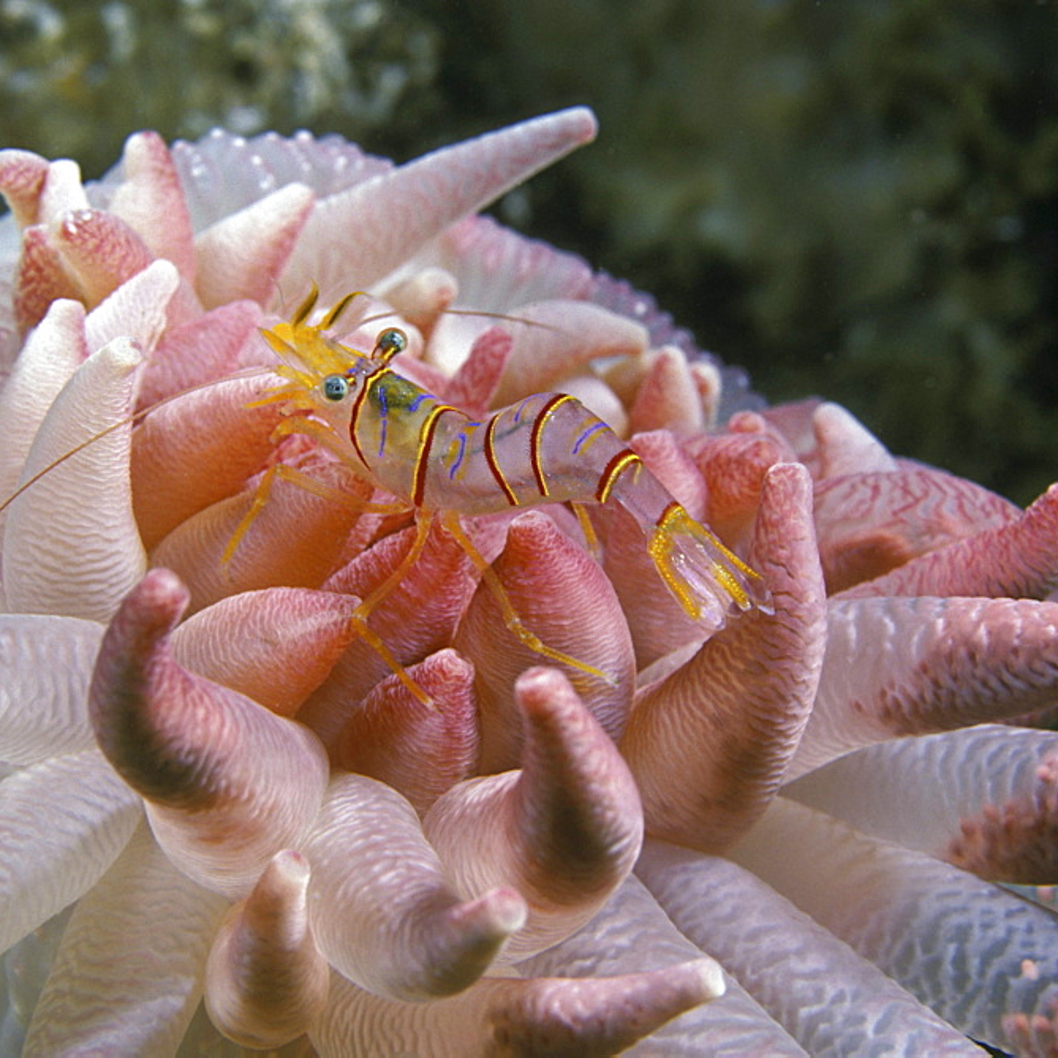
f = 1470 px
How far is the shrimp at (486,470) from where the picture was taken? Use a full sentence.
The camera is separated from the shrimp at (486,470) by 3 inches.
